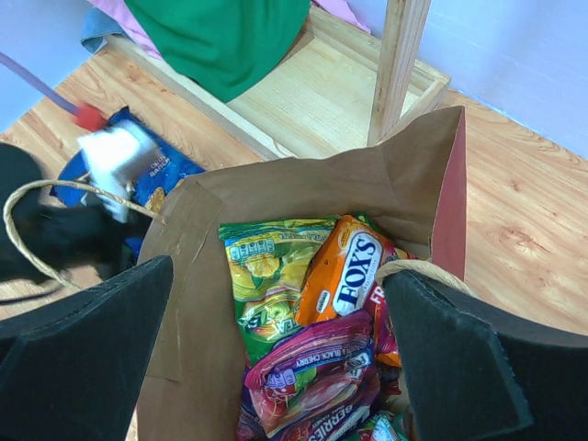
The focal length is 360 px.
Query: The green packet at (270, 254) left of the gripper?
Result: Yes.
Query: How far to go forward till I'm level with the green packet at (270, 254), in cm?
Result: 10.7
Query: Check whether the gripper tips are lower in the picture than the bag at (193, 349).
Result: No.
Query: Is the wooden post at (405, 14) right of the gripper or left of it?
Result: right
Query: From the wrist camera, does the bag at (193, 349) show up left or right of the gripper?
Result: left
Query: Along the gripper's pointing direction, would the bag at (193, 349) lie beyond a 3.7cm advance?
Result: No.
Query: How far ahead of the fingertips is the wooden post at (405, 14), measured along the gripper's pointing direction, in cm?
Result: 22.8
